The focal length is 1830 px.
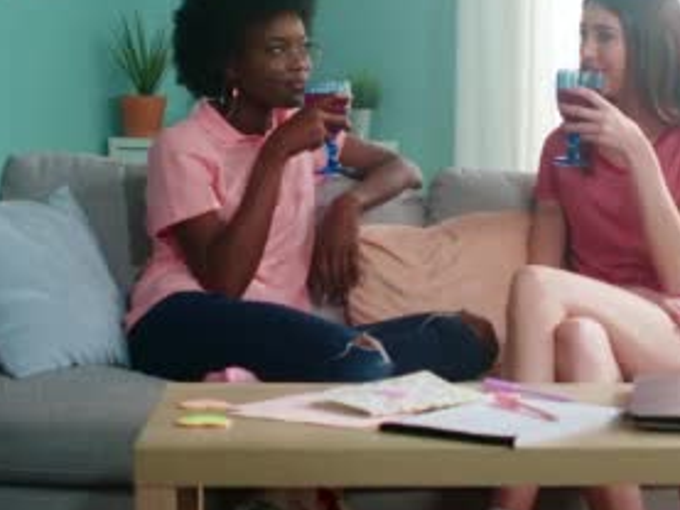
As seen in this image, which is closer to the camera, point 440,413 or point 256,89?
point 440,413

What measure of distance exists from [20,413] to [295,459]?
3.26 feet

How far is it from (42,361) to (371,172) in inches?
31.6

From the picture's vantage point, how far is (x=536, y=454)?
2250 mm

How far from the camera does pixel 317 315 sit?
11.5 ft

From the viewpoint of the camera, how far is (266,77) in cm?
353

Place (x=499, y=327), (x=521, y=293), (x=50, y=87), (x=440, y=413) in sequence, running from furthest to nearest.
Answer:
1. (x=50, y=87)
2. (x=499, y=327)
3. (x=521, y=293)
4. (x=440, y=413)

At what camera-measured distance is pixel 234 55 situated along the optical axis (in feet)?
11.7

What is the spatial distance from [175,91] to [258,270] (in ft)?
10.2

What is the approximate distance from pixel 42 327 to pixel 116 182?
1.86 feet

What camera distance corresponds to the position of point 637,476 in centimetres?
225

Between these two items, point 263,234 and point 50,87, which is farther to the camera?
point 50,87

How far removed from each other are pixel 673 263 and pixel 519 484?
103 cm

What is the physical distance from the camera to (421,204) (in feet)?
12.6

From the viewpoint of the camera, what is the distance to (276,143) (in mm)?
3359

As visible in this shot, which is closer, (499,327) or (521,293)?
(521,293)

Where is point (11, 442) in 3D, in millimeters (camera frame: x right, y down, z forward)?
(-553, 316, 3132)

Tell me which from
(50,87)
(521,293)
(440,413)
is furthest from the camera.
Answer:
(50,87)

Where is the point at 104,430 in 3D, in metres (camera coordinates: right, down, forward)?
(-0.39, 0.29, 3.11)

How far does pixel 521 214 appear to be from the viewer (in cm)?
366

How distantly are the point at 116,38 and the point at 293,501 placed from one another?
3.90m

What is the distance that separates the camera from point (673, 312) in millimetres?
3190

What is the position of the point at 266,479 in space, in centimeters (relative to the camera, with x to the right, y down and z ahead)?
(-9, 28, 227)
